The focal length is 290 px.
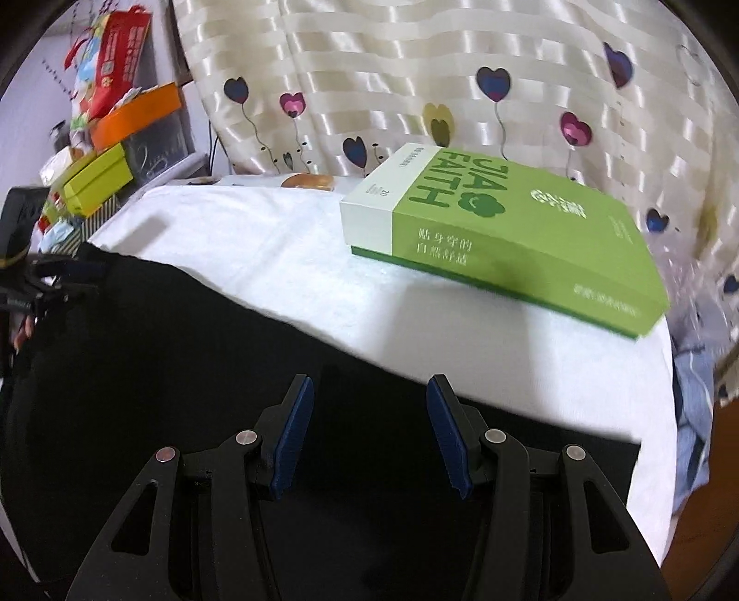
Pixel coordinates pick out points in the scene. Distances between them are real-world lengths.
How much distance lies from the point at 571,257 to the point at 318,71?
0.338 metres

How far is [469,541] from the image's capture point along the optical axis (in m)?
0.088

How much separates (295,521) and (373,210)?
175 mm

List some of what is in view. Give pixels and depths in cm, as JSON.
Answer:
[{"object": "heart-patterned curtain", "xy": [416, 83], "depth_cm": 27.5}]

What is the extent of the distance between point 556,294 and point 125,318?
31.3cm

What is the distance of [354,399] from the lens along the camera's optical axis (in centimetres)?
13.5

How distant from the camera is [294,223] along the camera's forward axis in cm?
24.1

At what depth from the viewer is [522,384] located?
133mm

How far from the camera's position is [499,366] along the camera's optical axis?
14.2 centimetres

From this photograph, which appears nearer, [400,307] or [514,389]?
[514,389]

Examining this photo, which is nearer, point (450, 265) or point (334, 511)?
point (334, 511)

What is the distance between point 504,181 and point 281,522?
25.7 cm

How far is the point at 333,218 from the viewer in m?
0.240

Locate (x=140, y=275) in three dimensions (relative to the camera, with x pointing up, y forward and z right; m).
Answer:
(0.032, 0.195, -0.205)

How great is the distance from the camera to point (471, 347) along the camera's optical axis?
15.1cm

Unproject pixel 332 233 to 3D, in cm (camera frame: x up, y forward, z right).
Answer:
(6.4, 22.6, -2.9)

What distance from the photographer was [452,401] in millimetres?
97

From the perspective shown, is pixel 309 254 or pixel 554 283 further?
pixel 309 254
